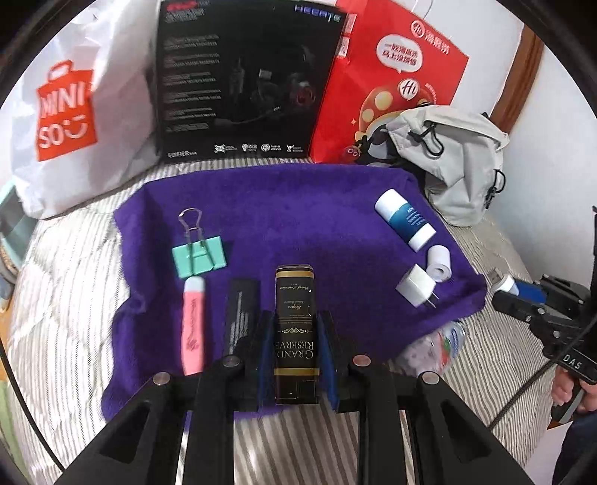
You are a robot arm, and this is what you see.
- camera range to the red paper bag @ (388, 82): 0.213 m
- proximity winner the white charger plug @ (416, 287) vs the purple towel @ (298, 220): the white charger plug
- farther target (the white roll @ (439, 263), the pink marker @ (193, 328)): the white roll
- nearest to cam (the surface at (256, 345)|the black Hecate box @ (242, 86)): the surface at (256, 345)
